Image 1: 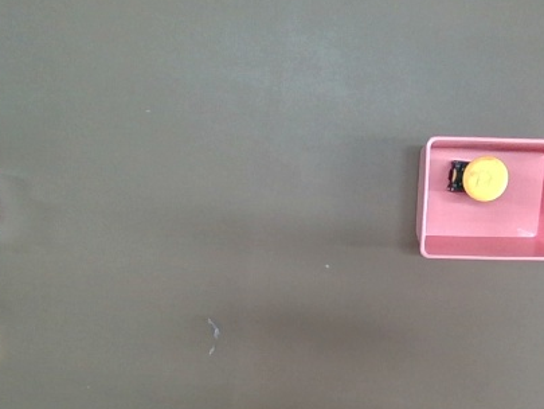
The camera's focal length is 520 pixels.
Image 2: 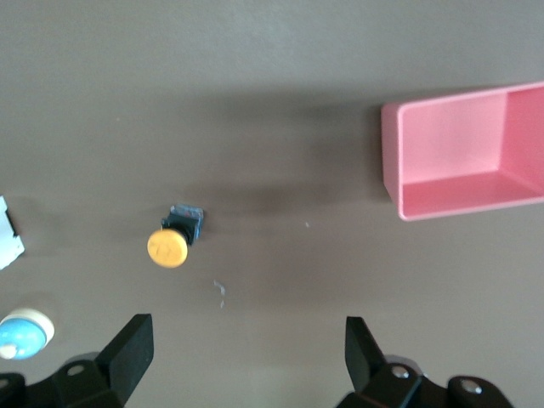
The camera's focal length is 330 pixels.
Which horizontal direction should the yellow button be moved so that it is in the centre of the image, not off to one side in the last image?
right
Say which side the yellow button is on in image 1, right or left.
right
